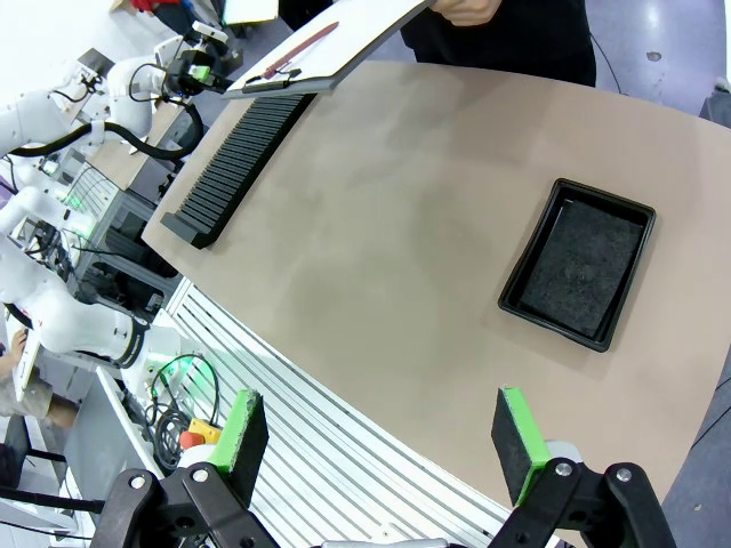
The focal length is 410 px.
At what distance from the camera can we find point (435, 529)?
21.37 inches

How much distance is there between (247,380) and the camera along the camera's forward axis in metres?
0.825

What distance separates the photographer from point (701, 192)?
0.397 meters

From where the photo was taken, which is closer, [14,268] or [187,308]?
[14,268]

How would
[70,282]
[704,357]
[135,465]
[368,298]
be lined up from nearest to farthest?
[704,357], [368,298], [135,465], [70,282]

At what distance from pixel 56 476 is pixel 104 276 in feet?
6.444

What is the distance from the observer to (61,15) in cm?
265.3

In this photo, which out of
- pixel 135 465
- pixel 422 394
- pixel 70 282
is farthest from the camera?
pixel 70 282

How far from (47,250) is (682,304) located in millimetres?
2623

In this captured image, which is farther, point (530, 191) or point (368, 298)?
point (368, 298)

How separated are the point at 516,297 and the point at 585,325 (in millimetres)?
89

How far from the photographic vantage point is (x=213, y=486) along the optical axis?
84 millimetres

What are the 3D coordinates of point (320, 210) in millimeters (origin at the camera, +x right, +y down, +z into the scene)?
(-79, -120, 692)

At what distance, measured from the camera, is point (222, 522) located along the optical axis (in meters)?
0.074

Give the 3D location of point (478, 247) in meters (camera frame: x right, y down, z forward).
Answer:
(0.146, -0.045, 0.529)

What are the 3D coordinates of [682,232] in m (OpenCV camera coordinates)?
(0.388, -0.060, 0.398)

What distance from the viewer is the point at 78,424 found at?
1.003m

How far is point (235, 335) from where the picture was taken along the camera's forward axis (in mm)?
890

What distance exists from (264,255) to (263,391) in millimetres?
280

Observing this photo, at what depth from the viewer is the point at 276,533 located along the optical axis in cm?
66.2

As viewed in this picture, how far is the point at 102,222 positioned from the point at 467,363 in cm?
178.2

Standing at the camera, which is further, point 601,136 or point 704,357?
point 601,136

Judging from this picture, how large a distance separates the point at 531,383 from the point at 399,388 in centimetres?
16.5
